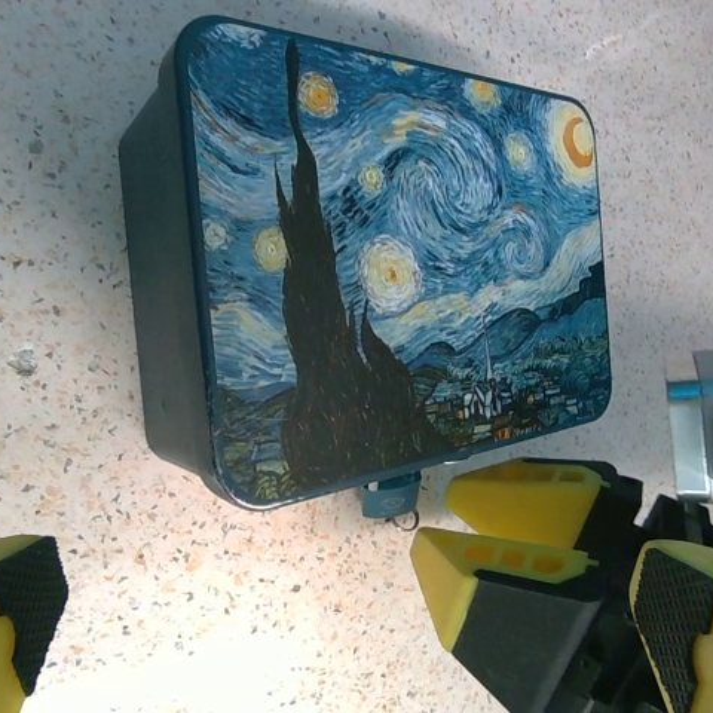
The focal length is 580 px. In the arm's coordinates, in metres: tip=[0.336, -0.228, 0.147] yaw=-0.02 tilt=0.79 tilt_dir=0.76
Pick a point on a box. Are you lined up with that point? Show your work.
Box: at (381, 253)
Where the gripper would land if it went straight down: (123, 467)
Error right in the picture ≈ 0.054 m
Error up in the picture ≈ 0.069 m
Picture right, in the arm's axes = (cos(yaw), sin(yaw)) = (cos(-0.02), sin(-0.02)) = (1.000, -0.020)
Picture up, in the arm's axes = (-sin(yaw), cos(yaw)) = (0.020, 1.000)
Move = error right × picture right + error up × picture up = 0.054 × (1.000, -0.020) + 0.069 × (0.020, 1.000) = (0.055, 0.068) m
Goal = tip + move = (0.336, -0.228) + (0.055, 0.068) = (0.391, -0.160) m
Length of the move = √(0.055² + 0.068²) = 0.087 m
Lined up (within 0.02 m)? 0.087 ≥ 0.02, so no
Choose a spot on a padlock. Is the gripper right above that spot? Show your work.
Padlock: at (391, 498)
Where the gripper would land if it went straight down: (123, 467)
Error right in the picture ≈ 0.102 m
Error up in the picture ≈ -0.018 m
Picture right, in the arm's axes = (cos(yaw), sin(yaw)) = (cos(-0.02), sin(-0.02)) = (1.000, -0.020)
Picture up, in the arm's axes = (-sin(yaw), cos(yaw)) = (0.020, 1.000)
Move = error right × picture right + error up × picture up = 0.102 × (1.000, -0.020) + (-0.018) × (0.020, 1.000) = (0.102, -0.020) m
Goal = tip + move = (0.336, -0.228) + (0.102, -0.020) = (0.438, -0.248) m
Length of the move = √(0.102² + (-0.020)²) = 0.104 m
Lined up (within 0.02 m)? 0.104 ≥ 0.02, so no
